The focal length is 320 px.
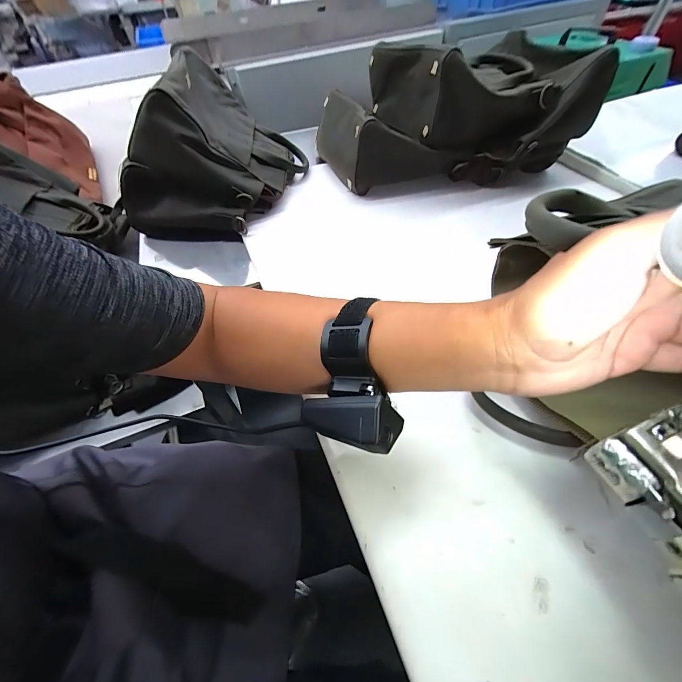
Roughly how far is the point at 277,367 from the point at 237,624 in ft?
1.083

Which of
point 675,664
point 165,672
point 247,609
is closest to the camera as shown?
point 675,664

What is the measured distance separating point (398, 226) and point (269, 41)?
83.2cm

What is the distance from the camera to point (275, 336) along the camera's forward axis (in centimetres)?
24.0

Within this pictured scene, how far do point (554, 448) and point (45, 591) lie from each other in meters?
0.439

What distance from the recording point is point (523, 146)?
491mm

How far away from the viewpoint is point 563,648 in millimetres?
204

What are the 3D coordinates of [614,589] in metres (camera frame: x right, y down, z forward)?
(0.187, 0.170, 0.221)

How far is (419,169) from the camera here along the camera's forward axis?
521mm

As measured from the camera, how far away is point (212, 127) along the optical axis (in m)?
0.492

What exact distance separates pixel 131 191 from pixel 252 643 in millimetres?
606

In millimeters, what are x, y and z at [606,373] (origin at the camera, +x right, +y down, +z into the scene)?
(154, 19, 188)

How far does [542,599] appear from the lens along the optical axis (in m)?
0.221

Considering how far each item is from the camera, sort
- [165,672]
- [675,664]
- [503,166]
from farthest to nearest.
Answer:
[503,166], [165,672], [675,664]

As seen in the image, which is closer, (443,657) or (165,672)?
(443,657)

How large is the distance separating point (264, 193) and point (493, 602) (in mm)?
543

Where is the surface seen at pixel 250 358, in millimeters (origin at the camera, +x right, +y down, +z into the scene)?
(-72, 14, 258)

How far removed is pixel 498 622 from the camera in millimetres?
216

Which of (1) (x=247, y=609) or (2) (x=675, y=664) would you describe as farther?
(1) (x=247, y=609)

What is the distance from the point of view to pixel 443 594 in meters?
0.227

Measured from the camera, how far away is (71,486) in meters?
0.332

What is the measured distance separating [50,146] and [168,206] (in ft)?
1.567

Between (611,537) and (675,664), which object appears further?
(611,537)
